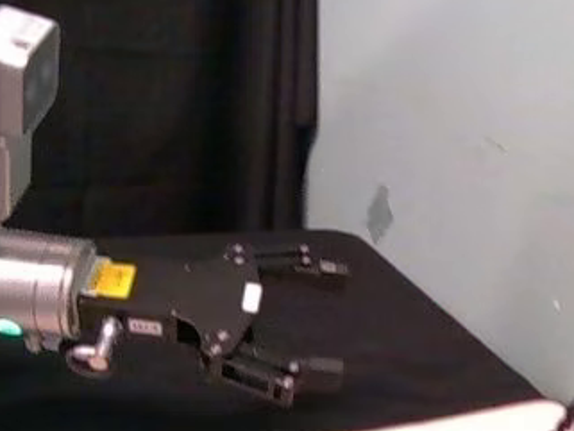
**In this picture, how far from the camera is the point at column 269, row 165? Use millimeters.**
1095

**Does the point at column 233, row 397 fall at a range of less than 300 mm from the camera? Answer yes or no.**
No.

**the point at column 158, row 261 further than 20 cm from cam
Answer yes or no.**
Yes.

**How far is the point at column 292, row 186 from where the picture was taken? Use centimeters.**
112.1

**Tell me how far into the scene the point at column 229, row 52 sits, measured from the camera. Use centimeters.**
106.2

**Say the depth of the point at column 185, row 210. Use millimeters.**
1088

